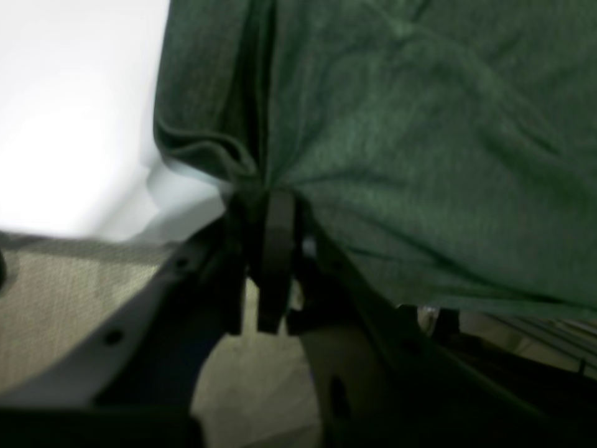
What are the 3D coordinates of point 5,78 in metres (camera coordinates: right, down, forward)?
(-0.083, -0.042, 0.088)

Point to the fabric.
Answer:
(421, 155)

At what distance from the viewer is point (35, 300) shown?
25.02 inches

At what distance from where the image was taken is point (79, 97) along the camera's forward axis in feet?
0.32

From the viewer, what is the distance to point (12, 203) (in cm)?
9.7

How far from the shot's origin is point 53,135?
9.7 cm

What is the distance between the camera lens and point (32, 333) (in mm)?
649

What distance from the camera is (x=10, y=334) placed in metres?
0.63

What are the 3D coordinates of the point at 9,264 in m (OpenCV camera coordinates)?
(-0.561, 0.079, 0.601)

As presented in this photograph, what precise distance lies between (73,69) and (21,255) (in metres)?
0.70

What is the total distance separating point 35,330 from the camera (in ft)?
2.13

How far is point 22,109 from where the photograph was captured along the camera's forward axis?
91 millimetres
